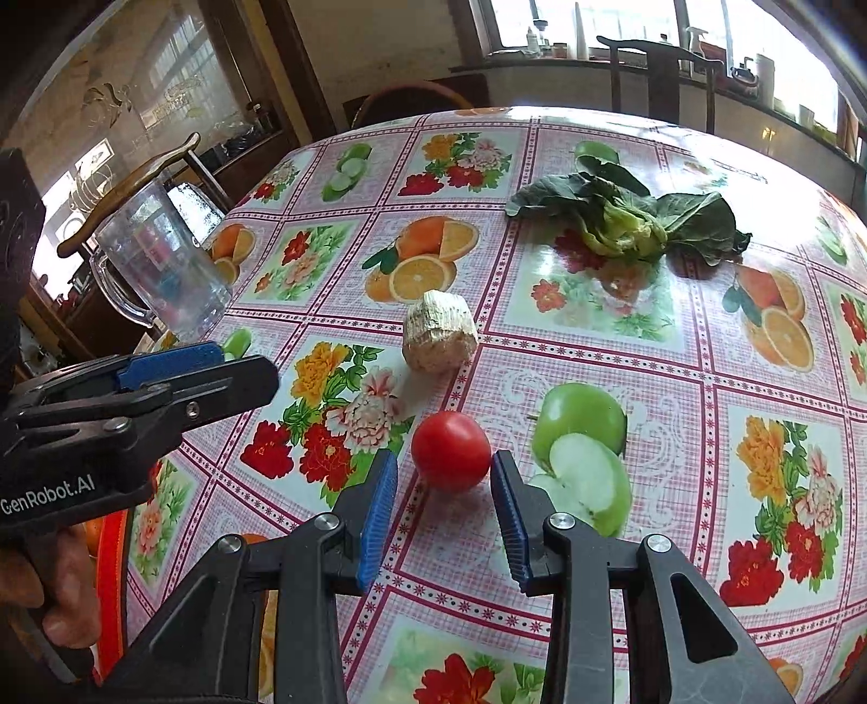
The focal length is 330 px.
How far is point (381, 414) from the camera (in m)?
0.161
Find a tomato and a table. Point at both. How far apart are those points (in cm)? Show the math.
Tomato: pixel (451, 458), depth ≈ 11.2 cm
Table: pixel (678, 347), depth ≈ 13.9 cm
Difference across the image ≈ 12.4 cm
Depth difference = 13.9 - 11.2 = 2.7 cm
Distance = √(difference across the image² + depth difference²) = √(12.4² + 2.7²) = 12.7 cm
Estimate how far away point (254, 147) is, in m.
0.974
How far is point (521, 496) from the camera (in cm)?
9.0
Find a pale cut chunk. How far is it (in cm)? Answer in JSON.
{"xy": [440, 331], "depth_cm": 14.1}
